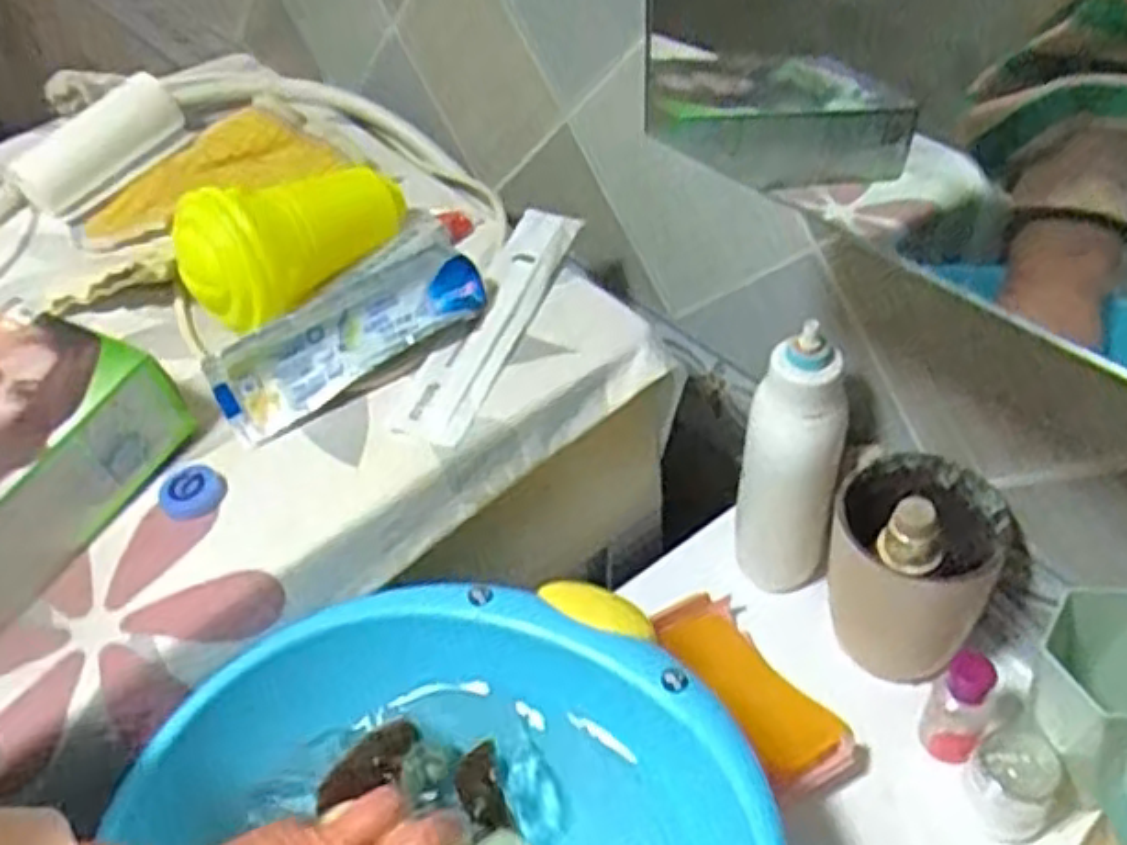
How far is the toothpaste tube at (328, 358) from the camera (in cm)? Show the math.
Endpoints: (219, 411), (477, 268)
Real size ≈ 16.0 cm
Size in pixels = sqrt((477 - 219)^2 + (411 - 268)^2) = 295 px
Focal length ≈ 1050 px
Distance from the camera = focal length * real size / size in pixels = 1050 * 16.0 / 295 = 56.9 cm
